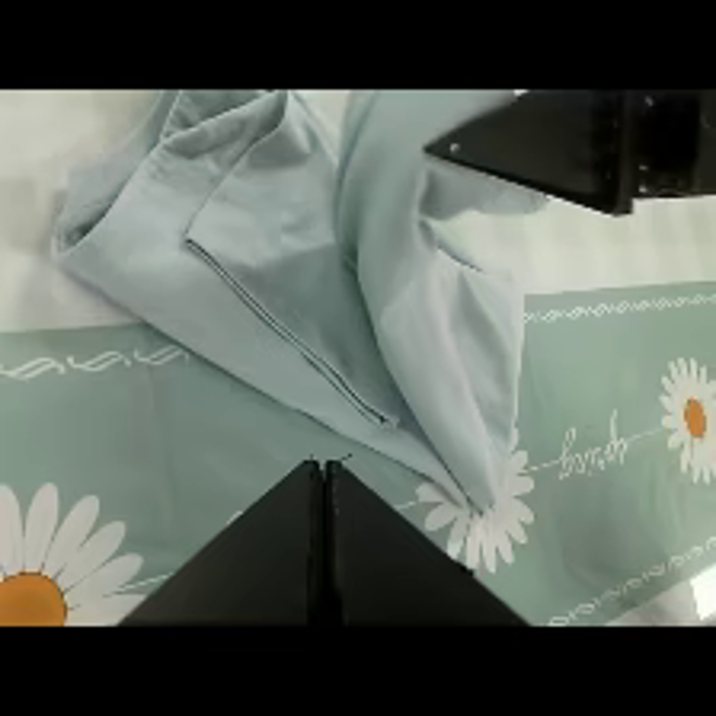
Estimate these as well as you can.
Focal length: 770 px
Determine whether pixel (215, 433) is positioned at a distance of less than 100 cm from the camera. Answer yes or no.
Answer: yes
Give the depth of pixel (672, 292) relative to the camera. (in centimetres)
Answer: approximately 74 cm
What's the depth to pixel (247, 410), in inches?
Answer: approximately 17 in
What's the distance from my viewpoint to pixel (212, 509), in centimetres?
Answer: approximately 41 cm
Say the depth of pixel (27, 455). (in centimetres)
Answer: approximately 36 cm
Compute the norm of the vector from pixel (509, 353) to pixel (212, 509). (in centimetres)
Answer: approximately 28 cm
